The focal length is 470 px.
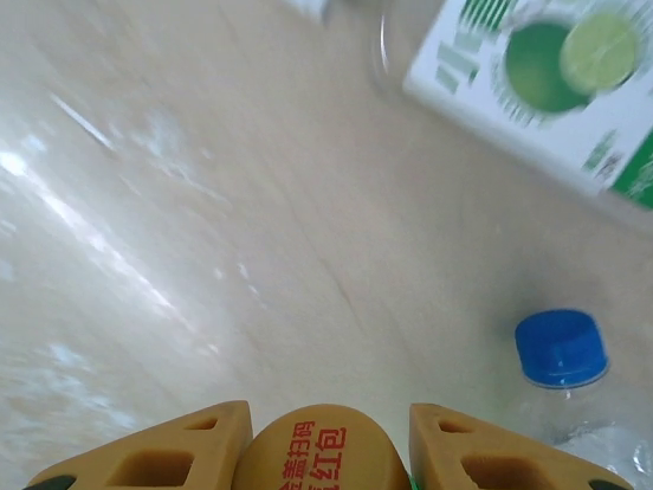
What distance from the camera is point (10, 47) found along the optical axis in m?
0.168

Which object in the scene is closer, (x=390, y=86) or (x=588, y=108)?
(x=588, y=108)

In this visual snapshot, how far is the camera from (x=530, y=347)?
17.6 cm

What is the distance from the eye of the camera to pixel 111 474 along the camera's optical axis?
0.208 feet

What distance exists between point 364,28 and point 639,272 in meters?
0.153

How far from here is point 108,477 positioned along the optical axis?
6.3 centimetres

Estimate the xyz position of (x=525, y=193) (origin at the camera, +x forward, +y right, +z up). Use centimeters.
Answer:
(18.7, 8.0, 2.1)

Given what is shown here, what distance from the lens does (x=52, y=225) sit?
18.4cm

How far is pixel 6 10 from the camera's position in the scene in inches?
6.50

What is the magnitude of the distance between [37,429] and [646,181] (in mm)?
260

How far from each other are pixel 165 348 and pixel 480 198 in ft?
0.479

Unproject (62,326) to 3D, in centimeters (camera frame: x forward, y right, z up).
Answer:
(19.5, -11.2, -3.4)

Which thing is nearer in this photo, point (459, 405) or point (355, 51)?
point (355, 51)

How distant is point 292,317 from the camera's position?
19.7 centimetres

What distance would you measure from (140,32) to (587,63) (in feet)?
0.487

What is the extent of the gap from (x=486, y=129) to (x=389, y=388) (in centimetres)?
12.0

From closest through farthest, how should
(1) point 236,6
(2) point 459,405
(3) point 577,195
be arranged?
(1) point 236,6
(3) point 577,195
(2) point 459,405

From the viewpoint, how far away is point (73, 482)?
61 mm

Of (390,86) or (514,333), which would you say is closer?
(390,86)

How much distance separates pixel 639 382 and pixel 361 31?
0.197 m

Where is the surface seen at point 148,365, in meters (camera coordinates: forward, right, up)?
(0.200, -0.077, -0.052)

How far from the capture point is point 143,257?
189 millimetres

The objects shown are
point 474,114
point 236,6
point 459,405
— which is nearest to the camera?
point 474,114
